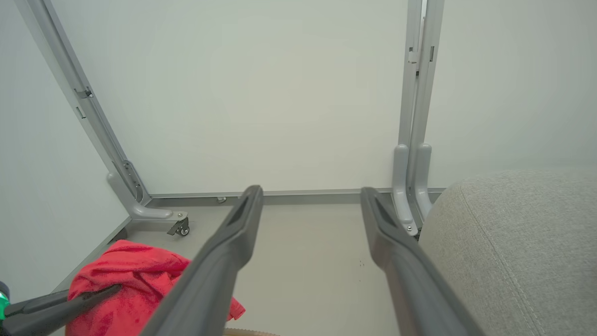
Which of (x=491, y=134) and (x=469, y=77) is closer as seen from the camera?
(x=469, y=77)

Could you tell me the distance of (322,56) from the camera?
651 mm

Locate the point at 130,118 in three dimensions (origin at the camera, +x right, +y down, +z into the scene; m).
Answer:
(-0.560, -0.164, 0.819)

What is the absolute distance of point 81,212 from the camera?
70.1 centimetres

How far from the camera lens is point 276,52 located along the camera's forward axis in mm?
659

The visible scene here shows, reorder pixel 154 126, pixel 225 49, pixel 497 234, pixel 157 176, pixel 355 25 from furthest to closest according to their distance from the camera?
pixel 157 176 → pixel 154 126 → pixel 225 49 → pixel 355 25 → pixel 497 234

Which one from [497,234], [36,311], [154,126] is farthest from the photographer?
[154,126]

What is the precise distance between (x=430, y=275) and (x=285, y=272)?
66.6 centimetres

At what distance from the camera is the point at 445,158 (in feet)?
2.411

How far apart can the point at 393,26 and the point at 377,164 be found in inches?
15.10

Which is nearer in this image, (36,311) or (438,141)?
(36,311)

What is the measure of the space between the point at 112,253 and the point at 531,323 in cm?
41.7

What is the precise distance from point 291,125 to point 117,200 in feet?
2.088

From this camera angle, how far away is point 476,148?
70.4 centimetres

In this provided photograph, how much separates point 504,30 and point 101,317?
87.8cm

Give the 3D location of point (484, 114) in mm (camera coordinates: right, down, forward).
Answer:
(505, -147, 656)

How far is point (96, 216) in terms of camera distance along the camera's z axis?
0.745 meters

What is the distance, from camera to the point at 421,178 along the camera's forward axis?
758 mm

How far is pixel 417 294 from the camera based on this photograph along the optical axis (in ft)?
0.206

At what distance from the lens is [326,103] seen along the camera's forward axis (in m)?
0.710

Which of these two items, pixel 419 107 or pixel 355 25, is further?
pixel 419 107

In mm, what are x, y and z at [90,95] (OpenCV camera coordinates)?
(-662, -229, 774)

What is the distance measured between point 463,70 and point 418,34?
0.150 meters
